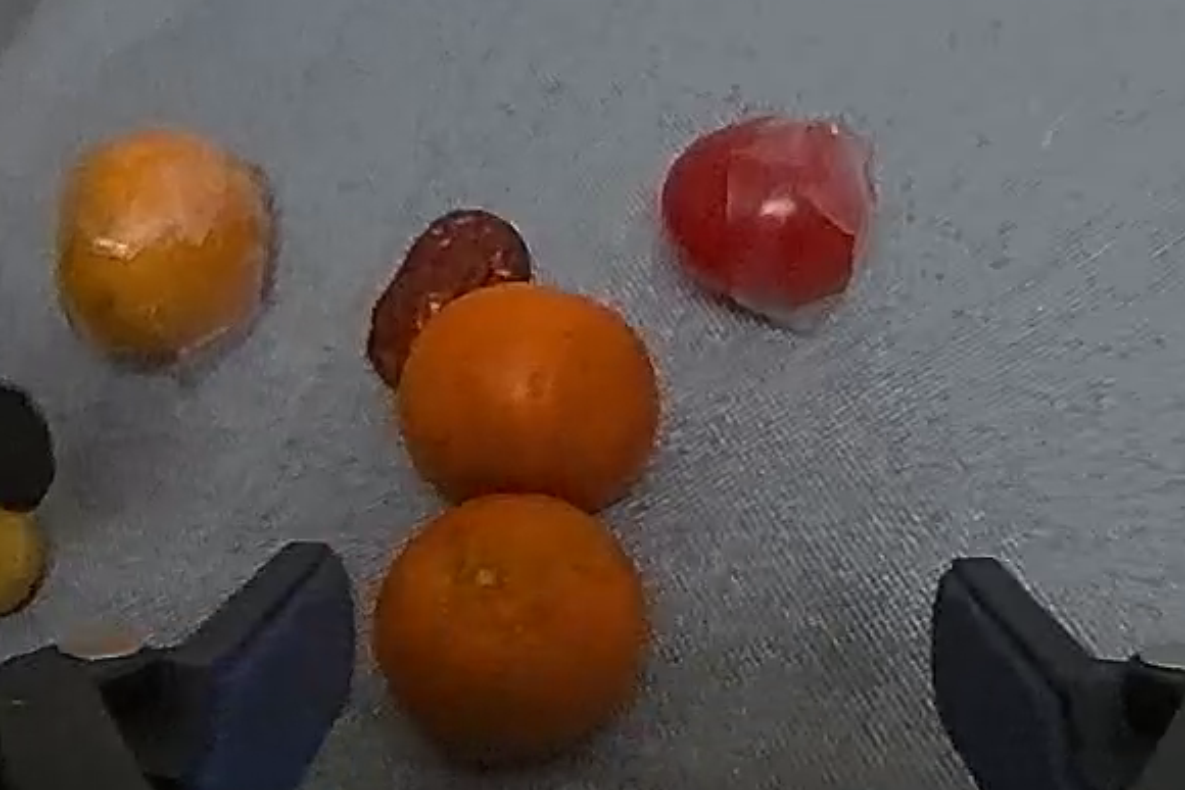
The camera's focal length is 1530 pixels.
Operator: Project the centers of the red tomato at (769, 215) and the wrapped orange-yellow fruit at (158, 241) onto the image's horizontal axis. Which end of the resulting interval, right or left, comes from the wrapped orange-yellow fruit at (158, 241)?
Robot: left
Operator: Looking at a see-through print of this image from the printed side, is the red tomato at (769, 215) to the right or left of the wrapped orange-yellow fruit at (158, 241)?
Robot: right
